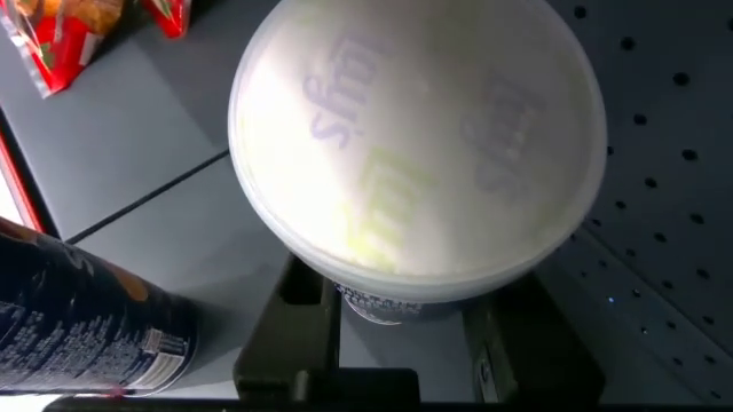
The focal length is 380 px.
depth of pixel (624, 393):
253 mm
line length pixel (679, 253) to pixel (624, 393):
109 mm
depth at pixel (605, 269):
256 mm
